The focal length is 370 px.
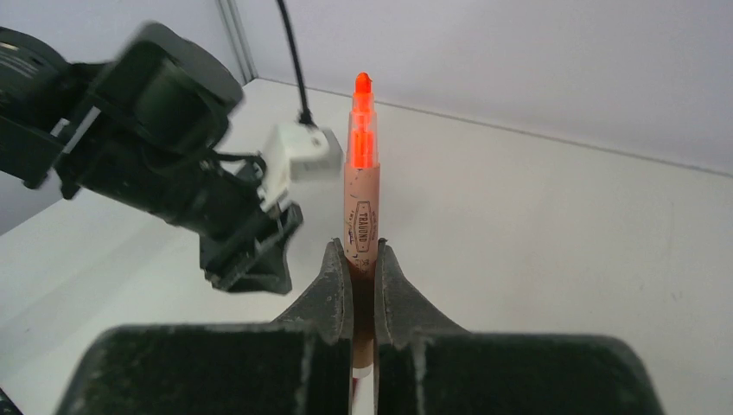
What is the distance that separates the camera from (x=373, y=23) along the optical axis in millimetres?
712

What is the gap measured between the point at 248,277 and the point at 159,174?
12.1cm

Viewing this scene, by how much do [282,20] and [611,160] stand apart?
70.6 cm

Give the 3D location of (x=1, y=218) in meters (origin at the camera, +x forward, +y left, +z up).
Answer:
(0.631, 0.629, -0.018)

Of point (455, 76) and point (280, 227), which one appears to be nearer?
point (280, 227)

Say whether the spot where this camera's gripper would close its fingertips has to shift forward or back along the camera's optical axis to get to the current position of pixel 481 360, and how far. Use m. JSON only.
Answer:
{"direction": "back", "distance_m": 0.117}

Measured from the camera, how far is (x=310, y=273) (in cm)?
47.3

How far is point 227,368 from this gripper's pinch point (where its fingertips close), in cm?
11.8

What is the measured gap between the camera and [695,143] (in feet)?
1.837

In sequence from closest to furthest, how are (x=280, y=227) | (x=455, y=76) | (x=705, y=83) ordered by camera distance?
(x=280, y=227) < (x=705, y=83) < (x=455, y=76)

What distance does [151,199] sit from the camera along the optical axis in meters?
0.256

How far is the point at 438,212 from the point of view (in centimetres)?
52.9

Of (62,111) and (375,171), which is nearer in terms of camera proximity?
(375,171)

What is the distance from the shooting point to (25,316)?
466 mm

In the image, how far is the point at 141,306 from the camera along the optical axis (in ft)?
1.512

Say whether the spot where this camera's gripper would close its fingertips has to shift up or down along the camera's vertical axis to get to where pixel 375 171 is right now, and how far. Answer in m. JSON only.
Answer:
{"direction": "up", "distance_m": 0.028}

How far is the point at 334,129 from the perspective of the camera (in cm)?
71.9

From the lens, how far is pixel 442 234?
0.498 meters

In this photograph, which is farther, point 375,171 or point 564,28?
point 564,28

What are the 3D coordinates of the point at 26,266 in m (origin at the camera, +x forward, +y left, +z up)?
(0.528, 0.492, -0.085)

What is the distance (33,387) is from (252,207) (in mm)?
346

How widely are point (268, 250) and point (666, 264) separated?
0.451 meters

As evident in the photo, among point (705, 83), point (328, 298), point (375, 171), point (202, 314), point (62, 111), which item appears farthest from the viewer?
point (705, 83)

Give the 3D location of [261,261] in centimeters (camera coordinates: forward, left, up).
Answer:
(32.2, 9.3, -4.7)

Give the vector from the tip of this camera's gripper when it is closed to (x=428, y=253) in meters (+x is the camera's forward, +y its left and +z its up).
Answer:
(0.328, -0.077, -0.042)

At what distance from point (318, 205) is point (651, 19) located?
527 mm

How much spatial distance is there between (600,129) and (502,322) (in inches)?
16.30
